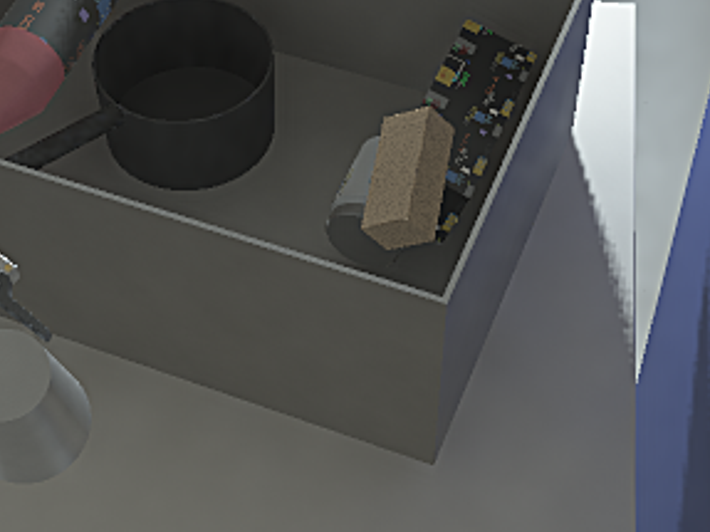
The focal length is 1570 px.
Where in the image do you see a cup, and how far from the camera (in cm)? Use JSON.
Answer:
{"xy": [21, 407], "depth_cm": 90.3}

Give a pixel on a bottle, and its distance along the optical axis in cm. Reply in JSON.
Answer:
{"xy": [45, 30], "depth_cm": 136.4}

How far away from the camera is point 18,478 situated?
975 millimetres

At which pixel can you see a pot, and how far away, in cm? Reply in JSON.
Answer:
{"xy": [176, 80], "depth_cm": 155.8}

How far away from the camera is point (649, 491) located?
195.4 cm

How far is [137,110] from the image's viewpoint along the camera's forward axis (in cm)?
153.2

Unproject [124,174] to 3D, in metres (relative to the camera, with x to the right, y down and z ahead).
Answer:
(-0.219, -0.087, 1.486)

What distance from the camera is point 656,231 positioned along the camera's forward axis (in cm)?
249.3

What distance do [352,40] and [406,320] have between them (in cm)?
46.3

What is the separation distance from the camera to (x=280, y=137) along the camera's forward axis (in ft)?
4.974

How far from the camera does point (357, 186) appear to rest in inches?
54.35

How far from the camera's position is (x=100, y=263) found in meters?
1.256

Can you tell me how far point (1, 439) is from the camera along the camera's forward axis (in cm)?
92.1

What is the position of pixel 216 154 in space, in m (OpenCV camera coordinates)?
(-0.128, -0.103, 1.441)

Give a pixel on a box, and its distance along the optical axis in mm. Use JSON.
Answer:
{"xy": [409, 179], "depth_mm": 1235}
